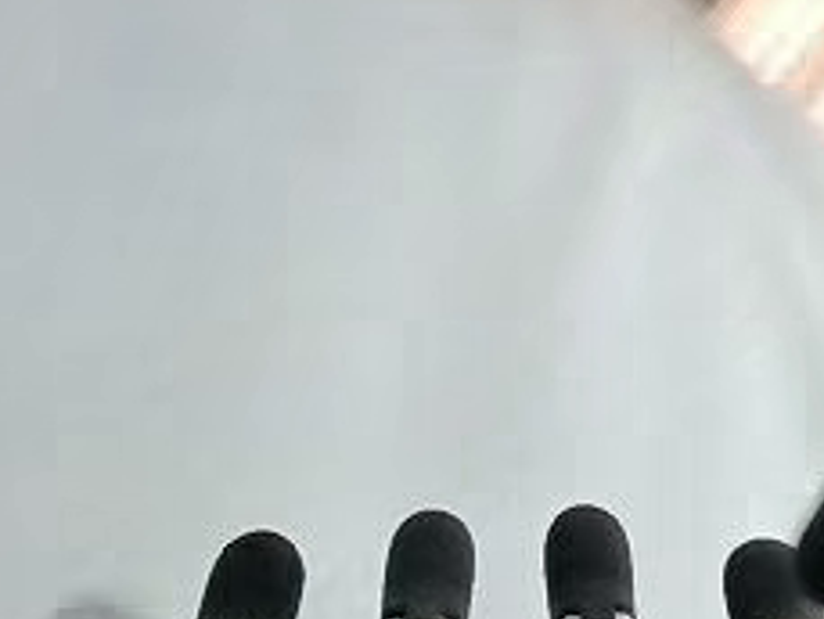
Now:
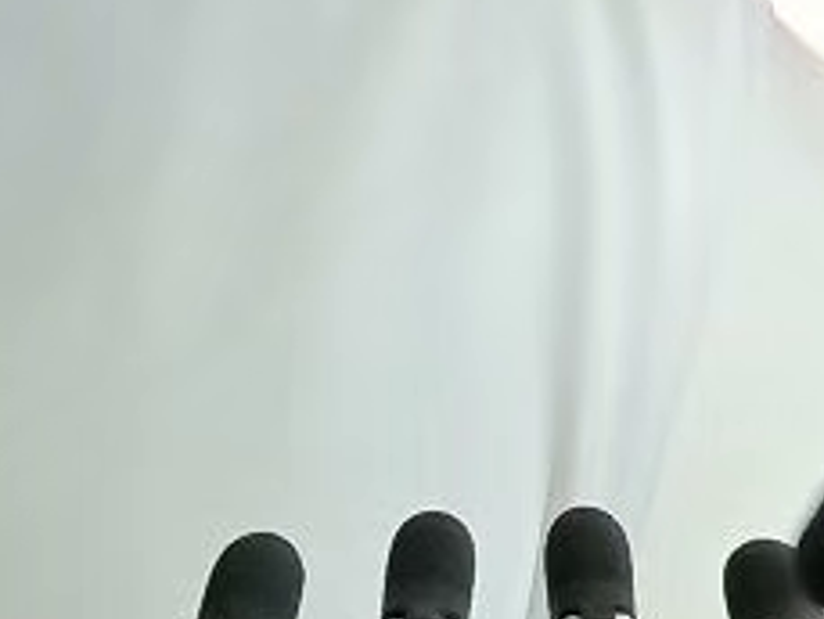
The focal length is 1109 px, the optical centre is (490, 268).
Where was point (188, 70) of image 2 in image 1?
[451, 198]
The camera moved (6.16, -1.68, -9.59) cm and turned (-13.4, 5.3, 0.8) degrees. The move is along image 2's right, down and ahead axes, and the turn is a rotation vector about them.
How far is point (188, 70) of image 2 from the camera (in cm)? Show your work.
Match in image 1: (451, 198)
Lens distortion: small
With the camera's turn undone = (451, 198) rotated by (13.4, -5.3, -0.8) degrees = (340, -72)
Disparity in x = 340 - 188 = 152 px
Pixels from centre = 340 - 490 = -150 px
Depth = (focal length * move right - pixels from centre * move ahead) / disparity = (1109 * 6.16 - (-150) * (-9.59)) / 152 = (6831.44 - 1438.5) / 152 = 5392.94 / 152 = 35.5 cm
